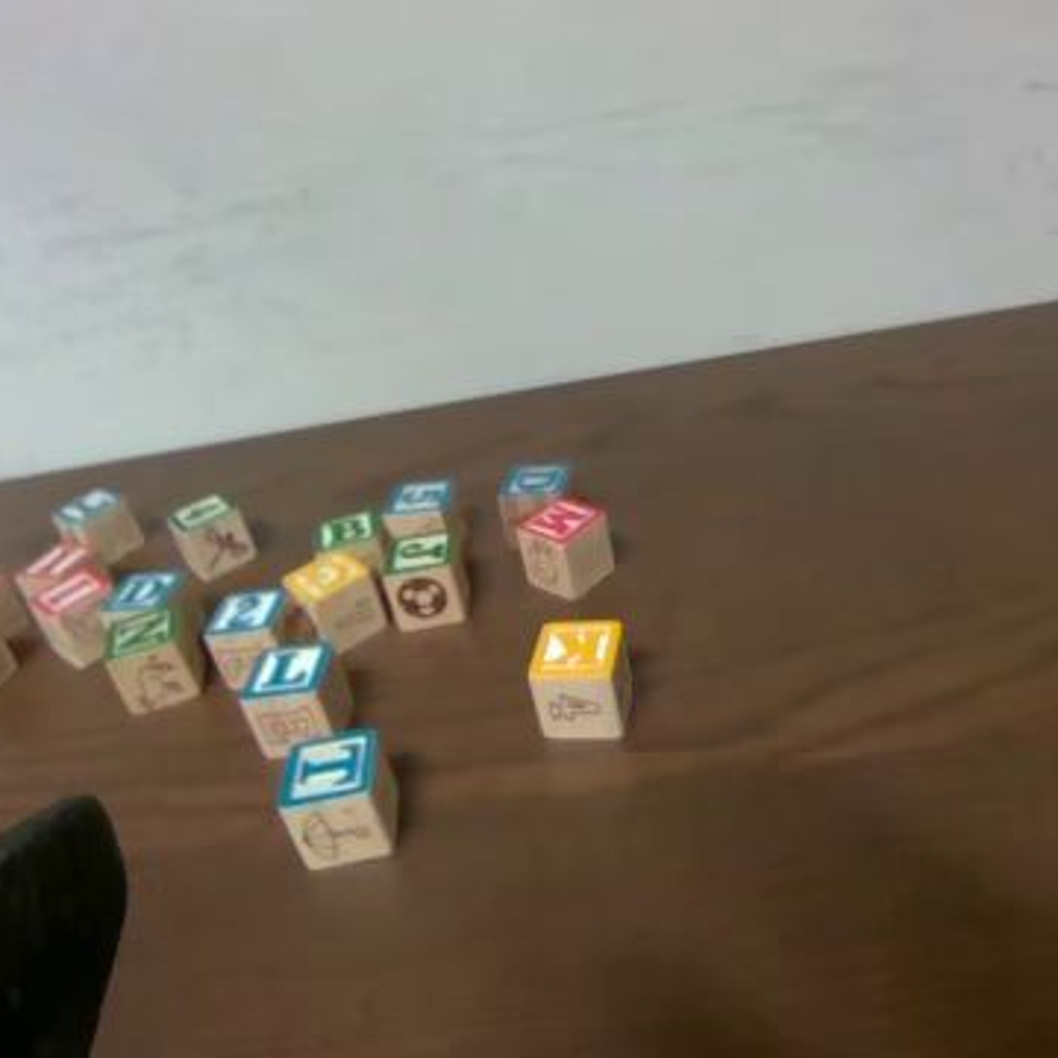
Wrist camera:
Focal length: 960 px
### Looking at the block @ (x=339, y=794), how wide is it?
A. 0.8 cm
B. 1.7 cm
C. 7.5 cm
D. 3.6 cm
D

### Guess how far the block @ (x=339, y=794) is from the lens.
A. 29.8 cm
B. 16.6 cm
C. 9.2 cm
A

